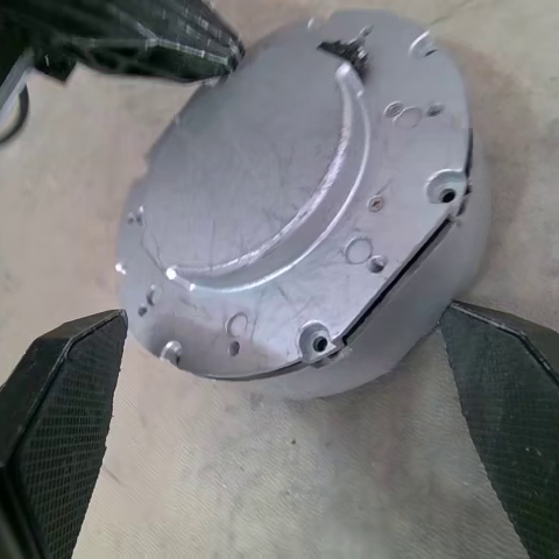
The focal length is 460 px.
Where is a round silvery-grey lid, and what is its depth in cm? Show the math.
Pixel: (302, 177)
Endpoints: (154, 352), (426, 35)
Size in the image = √((426 − 154)² + (352 − 35)²) = 418 px
Actual size ≈ 8.9 cm
Distance from the camera = focal length × actual size / size in the image = 460 × 8.9 / 418 = 9.8 cm
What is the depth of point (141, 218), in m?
0.121
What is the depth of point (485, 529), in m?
0.087
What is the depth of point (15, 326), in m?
0.216
